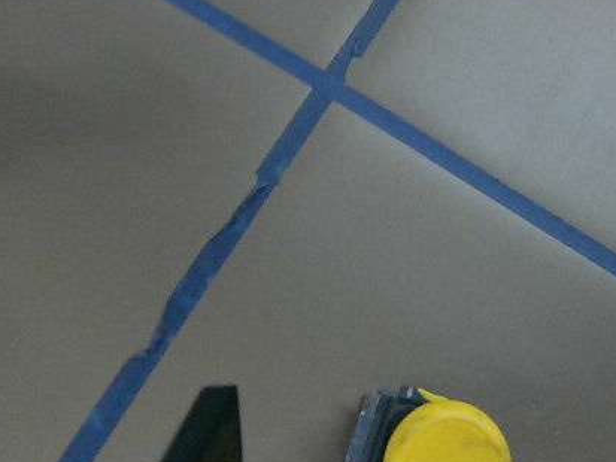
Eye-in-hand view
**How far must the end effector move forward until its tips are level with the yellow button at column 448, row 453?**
That'd be 4.2 cm.

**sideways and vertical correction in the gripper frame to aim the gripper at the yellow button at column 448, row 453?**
Move 0.4 cm to the right and 3.6 cm down.

